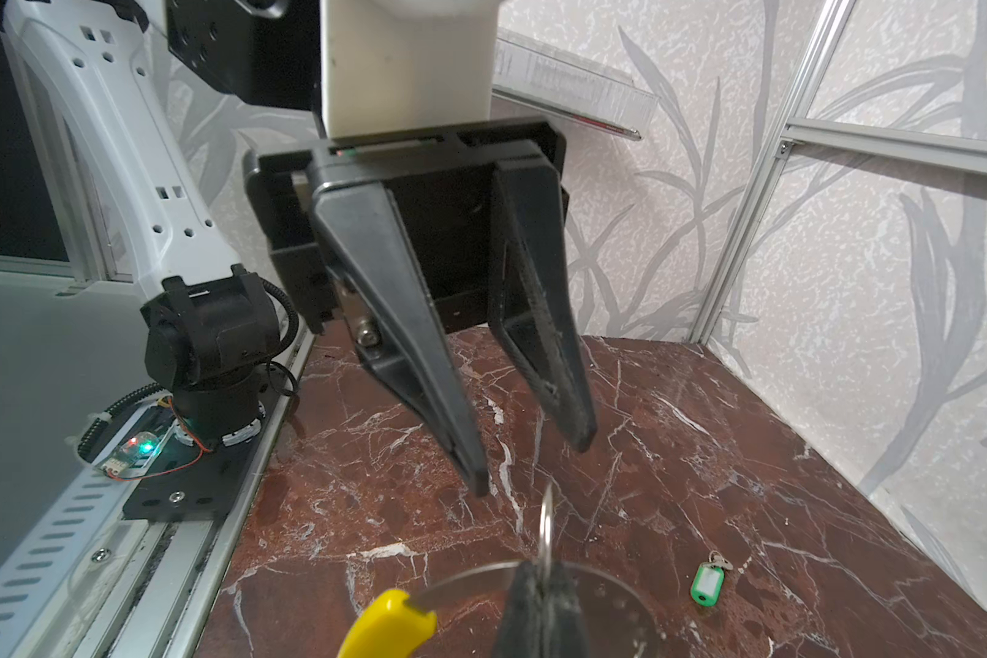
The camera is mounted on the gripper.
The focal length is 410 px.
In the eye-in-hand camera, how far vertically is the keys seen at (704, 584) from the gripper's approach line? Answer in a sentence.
Move 26.6cm down.

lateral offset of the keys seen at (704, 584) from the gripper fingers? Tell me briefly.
Just about 15.7cm to the right.

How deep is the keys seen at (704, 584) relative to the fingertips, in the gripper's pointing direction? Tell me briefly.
18.1cm more.

